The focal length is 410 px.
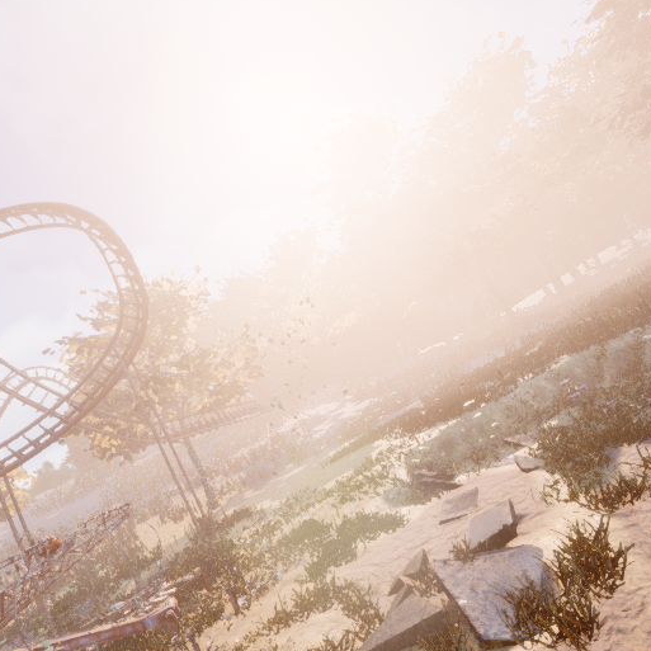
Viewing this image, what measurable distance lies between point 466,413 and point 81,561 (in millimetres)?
32898

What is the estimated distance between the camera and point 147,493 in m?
48.6

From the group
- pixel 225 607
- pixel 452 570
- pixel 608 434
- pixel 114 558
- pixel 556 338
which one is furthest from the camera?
pixel 114 558

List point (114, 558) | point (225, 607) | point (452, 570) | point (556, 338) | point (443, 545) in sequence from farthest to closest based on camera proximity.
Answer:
1. point (114, 558)
2. point (556, 338)
3. point (225, 607)
4. point (443, 545)
5. point (452, 570)

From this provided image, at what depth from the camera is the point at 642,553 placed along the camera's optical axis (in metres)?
5.82

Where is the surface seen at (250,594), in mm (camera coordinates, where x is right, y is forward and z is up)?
(-2009, 10250, -7205)

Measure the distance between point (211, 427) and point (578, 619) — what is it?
3401cm

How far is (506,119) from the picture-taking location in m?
61.1

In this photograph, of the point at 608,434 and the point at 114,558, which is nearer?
the point at 608,434

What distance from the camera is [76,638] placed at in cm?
1071

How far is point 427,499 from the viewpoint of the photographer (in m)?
12.2

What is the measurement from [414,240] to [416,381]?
22.7 metres

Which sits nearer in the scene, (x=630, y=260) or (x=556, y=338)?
(x=556, y=338)

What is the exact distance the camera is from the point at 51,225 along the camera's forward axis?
25539 mm

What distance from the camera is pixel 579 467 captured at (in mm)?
9032

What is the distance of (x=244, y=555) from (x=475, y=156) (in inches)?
2453

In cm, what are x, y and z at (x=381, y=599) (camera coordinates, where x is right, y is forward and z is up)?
(113, 793, -562)

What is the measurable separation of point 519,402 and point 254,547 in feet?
39.4

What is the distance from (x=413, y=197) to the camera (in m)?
62.7

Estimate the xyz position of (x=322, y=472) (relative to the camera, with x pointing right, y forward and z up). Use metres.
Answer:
(-0.18, 24.01, -8.99)

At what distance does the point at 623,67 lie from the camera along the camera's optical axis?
210 ft

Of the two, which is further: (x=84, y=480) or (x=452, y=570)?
(x=84, y=480)

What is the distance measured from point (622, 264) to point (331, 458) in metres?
65.2
